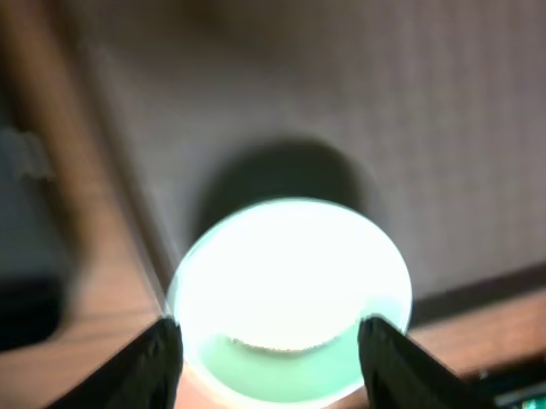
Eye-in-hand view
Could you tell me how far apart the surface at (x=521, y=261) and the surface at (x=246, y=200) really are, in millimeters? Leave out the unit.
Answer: 185
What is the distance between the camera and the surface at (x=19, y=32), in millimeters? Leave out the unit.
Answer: 175
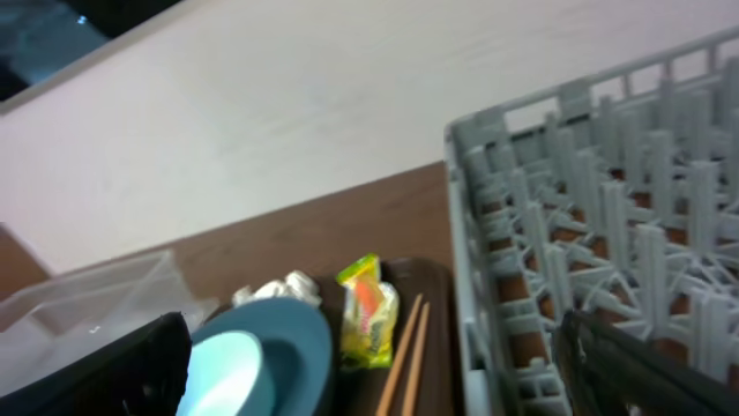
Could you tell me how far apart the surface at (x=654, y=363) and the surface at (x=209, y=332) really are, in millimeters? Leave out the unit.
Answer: 391
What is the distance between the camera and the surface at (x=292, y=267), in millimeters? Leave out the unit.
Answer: 512
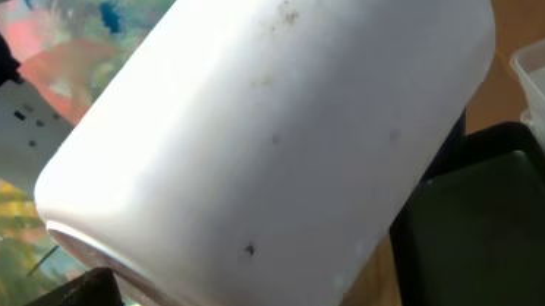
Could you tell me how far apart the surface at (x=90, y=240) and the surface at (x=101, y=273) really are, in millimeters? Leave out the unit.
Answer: 17
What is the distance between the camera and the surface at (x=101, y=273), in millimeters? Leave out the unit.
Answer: 99
